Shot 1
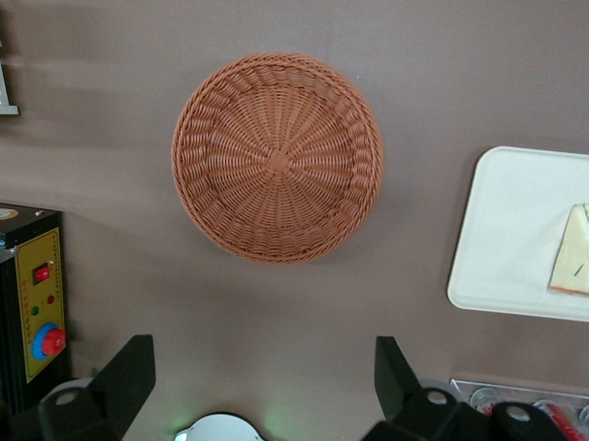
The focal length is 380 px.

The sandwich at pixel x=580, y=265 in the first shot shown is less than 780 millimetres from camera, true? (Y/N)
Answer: Y
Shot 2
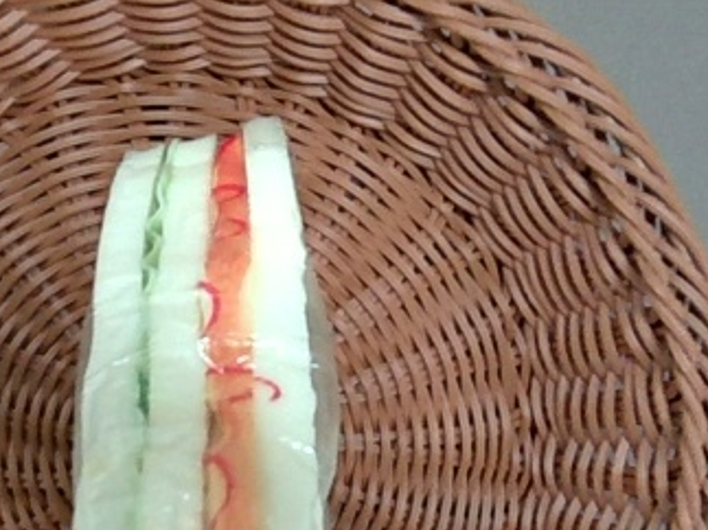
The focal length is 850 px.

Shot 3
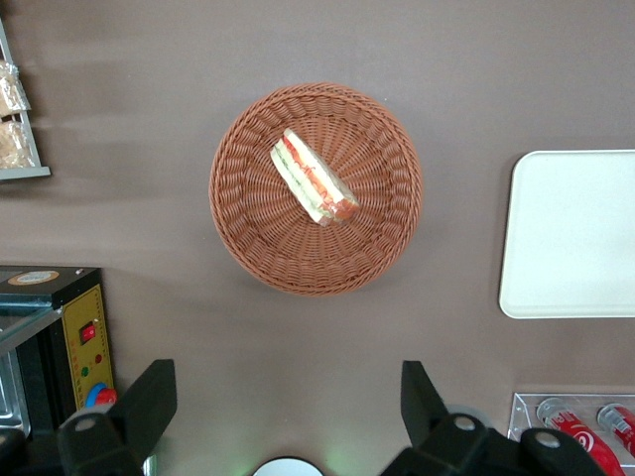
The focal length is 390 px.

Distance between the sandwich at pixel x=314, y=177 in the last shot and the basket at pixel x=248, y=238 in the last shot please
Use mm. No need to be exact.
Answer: 160 millimetres
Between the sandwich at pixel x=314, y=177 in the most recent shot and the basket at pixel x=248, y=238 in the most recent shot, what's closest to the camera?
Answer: the sandwich
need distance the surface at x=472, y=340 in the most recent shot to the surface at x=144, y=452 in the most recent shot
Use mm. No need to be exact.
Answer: 612 millimetres
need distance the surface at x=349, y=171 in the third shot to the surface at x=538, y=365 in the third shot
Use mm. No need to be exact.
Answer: 463 millimetres
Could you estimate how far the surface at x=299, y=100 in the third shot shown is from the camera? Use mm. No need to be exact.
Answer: 507 millimetres
